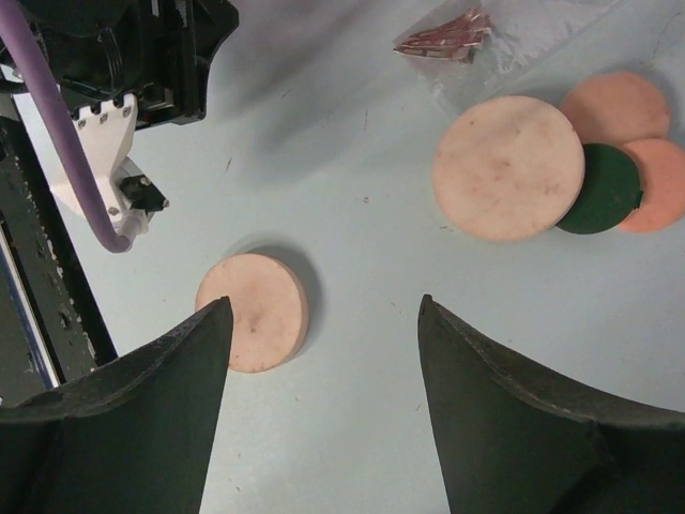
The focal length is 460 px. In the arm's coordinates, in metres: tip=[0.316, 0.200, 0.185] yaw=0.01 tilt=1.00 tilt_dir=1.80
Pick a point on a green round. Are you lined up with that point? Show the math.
Green round: at (609, 197)
Spot straight below the gripper: (405, 300)
Error right in the image ≈ 0.119 m
Error up in the image ≈ 0.059 m
Image right, in the arm's axes = (cos(yaw), sin(yaw)) = (cos(0.01), sin(0.01)) = (1.000, 0.010)
Image up, in the arm's axes = (-sin(yaw), cos(yaw)) = (-0.010, 1.000)
Move = error right × image right + error up × image up = 0.119 × (1.000, 0.010) + 0.059 × (-0.010, 1.000) = (0.118, 0.060) m
New position = tip + move = (0.316, 0.200) + (0.118, 0.060) = (0.434, 0.260) m
Length of the move = √(0.118² + 0.060²) = 0.132 m
Lined up (within 0.02 m)? 0.132 ≥ 0.02, so no
